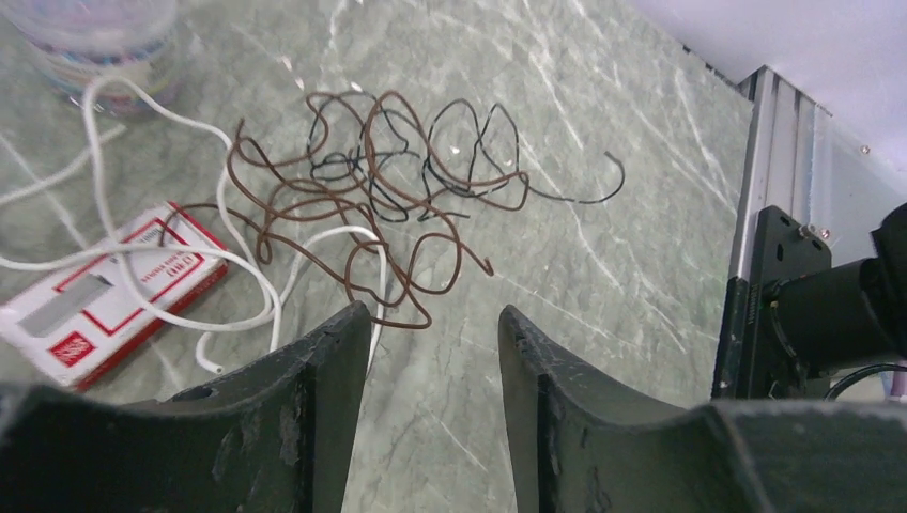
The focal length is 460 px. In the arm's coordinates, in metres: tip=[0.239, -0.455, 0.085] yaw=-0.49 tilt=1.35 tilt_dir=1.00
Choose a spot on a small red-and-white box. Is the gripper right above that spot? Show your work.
Small red-and-white box: at (74, 323)
Where the gripper would land: (380, 363)
Gap right in the picture ≈ -0.115 m
Gap up in the picture ≈ 0.000 m
Picture right, in the arm's axes = (cos(yaw), sin(yaw)) = (cos(-0.49), sin(-0.49)) = (0.882, -0.471)
Picture up, in the arm's axes = (-sin(yaw), cos(yaw)) = (0.471, 0.882)
Move = gap right * picture right + gap up * picture up = -0.115 * (0.882, -0.471) + 0.000 * (0.471, 0.882) = (-0.101, 0.054) m
New position = tip + move = (0.239, -0.455) + (-0.101, 0.054) = (0.138, -0.401) m
Distance to move = sqrt((-0.101)^2 + 0.054^2) = 0.115 m
Lined up (within 0.02 m)? 0.115 >= 0.02, so no
